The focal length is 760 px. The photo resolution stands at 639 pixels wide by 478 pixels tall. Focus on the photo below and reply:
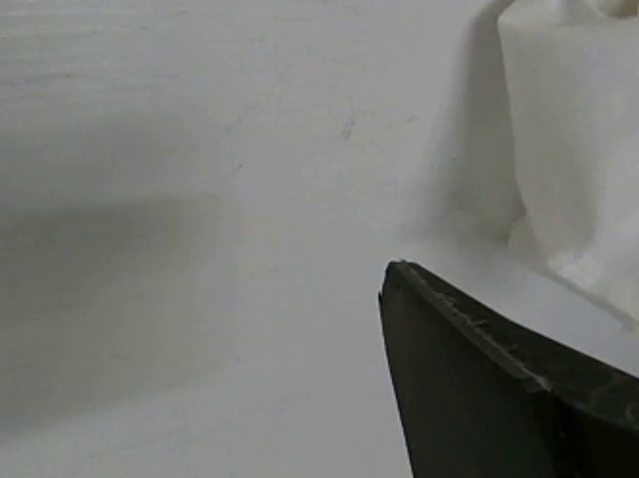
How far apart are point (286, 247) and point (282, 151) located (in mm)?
35

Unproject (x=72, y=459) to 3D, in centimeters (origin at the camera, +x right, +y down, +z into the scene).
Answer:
(-7.9, 7.1, 23.9)

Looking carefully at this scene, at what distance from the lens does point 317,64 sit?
219 mm

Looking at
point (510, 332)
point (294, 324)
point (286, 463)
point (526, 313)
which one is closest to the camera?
point (510, 332)

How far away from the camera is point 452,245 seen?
0.299m

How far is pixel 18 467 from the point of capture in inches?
8.95

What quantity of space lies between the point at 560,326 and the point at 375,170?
167mm

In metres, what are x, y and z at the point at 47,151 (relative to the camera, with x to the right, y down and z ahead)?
(-0.068, -0.022, 0.182)

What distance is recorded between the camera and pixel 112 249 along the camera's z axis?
0.208 meters

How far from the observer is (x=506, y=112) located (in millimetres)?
279

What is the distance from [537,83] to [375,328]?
0.351 feet

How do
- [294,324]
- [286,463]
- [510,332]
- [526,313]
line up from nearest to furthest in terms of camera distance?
[510,332], [294,324], [286,463], [526,313]

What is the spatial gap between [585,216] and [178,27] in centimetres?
14.3

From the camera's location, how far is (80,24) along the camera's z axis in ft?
0.562

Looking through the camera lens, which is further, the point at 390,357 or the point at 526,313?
the point at 526,313

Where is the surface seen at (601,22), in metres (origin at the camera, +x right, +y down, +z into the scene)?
(0.085, -0.067, 0.244)

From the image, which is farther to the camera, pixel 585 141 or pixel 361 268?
pixel 361 268

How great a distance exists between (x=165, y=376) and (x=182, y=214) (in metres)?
0.060

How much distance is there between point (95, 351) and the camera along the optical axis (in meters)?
0.223

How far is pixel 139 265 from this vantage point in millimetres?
216

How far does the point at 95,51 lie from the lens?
0.581 ft

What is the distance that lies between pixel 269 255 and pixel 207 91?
2.53 inches
